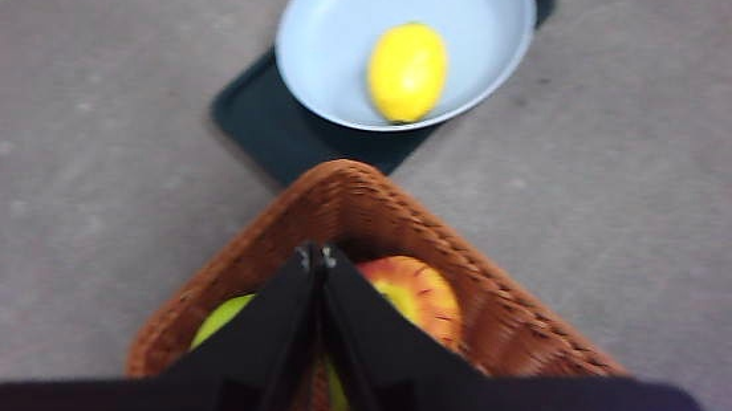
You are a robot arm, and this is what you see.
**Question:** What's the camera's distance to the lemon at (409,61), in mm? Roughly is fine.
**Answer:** Depth: 430 mm.

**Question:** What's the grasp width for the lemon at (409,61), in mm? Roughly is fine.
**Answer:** The lemon at (409,61): about 57 mm.

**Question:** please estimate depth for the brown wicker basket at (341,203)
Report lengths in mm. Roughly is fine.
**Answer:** Roughly 407 mm from the viewpoint.

